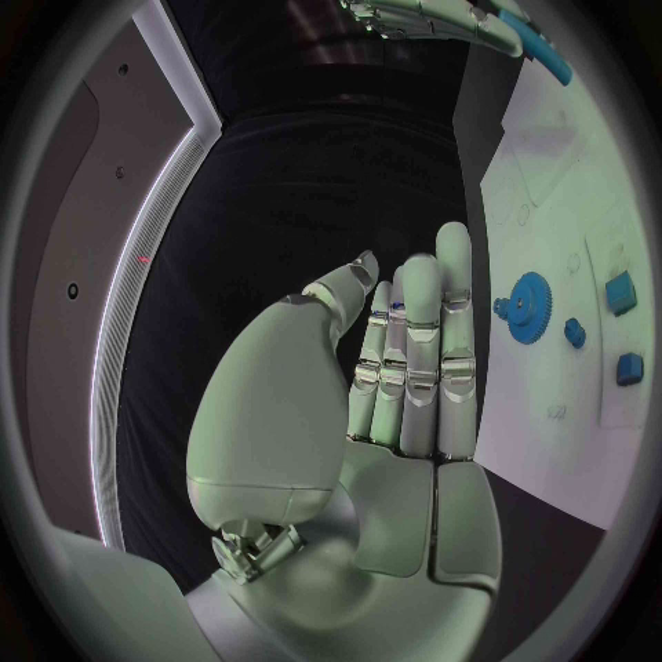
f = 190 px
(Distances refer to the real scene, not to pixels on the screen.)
measured distance the spot at pixel (334, 128) to the spot at pixel (435, 163): 56 cm
depth reading for the spot at pixel (426, 196): 67 cm
depth to the spot at pixel (404, 182): 70 cm
distance the spot at pixel (334, 192) to the spot at pixel (338, 253): 26 cm
the spot at pixel (334, 128) depth value: 82 cm
the spot at pixel (334, 192) depth value: 75 cm
sensor-to-spot at pixel (338, 253) distance: 70 cm
